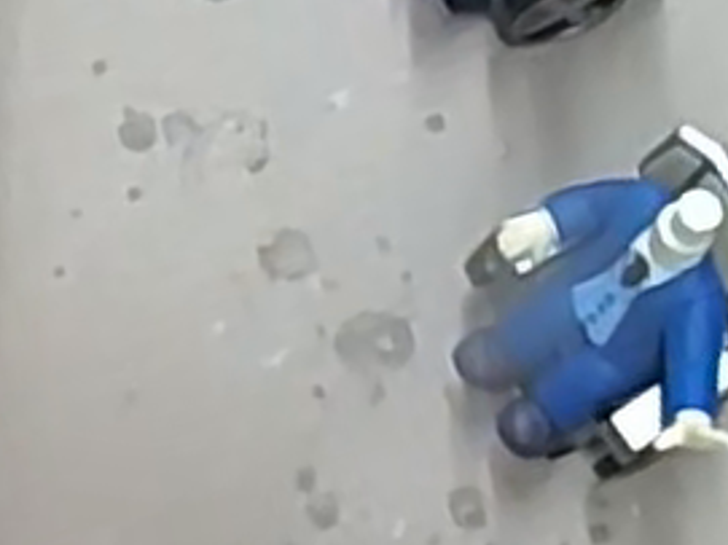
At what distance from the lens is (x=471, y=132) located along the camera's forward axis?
35.3 centimetres

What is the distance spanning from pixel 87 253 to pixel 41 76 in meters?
0.038

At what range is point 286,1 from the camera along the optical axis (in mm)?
361

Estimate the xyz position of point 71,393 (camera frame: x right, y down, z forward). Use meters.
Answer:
(-0.053, 0.022, 0.334)

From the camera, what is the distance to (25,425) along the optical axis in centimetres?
33.2

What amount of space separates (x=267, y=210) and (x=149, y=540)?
6.6cm

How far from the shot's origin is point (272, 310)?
1.115 feet

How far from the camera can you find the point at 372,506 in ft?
1.087

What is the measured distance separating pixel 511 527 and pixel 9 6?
141 mm

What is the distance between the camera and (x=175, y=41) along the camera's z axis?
35.5cm

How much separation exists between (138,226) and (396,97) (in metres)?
0.056

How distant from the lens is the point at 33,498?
32.9cm

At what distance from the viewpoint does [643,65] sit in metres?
0.358

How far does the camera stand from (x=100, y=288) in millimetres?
341

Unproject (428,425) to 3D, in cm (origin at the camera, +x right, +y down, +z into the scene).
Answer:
(1.2, 2.8, 33.6)

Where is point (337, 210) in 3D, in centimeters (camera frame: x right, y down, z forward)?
(-0.5, -1.2, 34.7)

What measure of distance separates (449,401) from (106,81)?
9.0 centimetres
